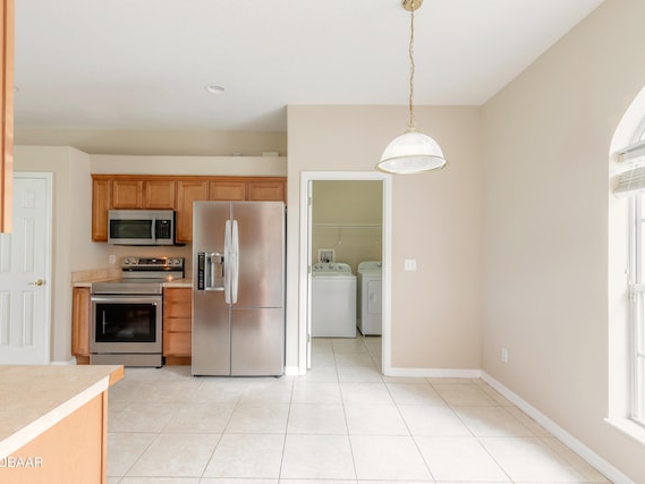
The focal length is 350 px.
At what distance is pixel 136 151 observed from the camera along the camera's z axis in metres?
4.24

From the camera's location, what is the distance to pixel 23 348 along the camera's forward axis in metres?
3.47

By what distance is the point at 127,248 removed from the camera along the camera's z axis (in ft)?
13.9

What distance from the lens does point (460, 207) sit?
3488 mm

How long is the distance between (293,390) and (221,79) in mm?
2798

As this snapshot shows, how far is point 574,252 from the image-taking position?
7.39ft

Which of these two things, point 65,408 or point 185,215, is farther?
point 185,215

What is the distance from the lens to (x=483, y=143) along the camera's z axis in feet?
11.3

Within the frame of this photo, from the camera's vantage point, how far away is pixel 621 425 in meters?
1.91

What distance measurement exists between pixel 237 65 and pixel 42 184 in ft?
8.10

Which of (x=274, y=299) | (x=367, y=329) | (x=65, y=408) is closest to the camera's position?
(x=65, y=408)

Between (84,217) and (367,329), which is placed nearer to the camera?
(84,217)

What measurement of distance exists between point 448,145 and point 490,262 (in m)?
1.22

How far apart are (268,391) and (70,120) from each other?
147 inches

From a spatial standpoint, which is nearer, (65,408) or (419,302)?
(65,408)

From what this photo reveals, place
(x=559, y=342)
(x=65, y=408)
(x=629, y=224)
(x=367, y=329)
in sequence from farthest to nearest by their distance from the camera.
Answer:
(x=367, y=329), (x=559, y=342), (x=629, y=224), (x=65, y=408)

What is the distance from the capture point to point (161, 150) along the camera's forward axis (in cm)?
427

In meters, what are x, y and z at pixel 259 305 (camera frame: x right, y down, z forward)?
(-0.62, 0.62, 3.37)

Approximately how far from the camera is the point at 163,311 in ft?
11.8

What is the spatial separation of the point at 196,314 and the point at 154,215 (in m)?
1.34

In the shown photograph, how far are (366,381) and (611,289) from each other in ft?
6.94

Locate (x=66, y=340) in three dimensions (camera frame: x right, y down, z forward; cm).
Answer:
(-263, 101, 350)

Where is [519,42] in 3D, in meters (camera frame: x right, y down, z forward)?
(1.37, -1.38, 2.43)
